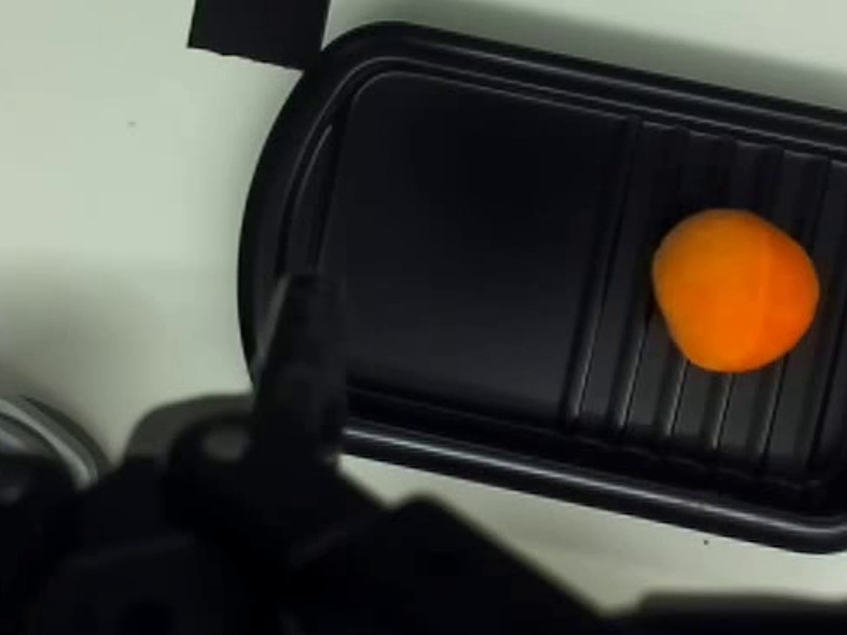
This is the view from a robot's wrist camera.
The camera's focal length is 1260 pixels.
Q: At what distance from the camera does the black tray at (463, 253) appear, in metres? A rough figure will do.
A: 0.48 metres.
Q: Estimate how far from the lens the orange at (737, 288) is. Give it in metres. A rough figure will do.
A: 0.43 metres.
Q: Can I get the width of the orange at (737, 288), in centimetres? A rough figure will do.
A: 6 centimetres.
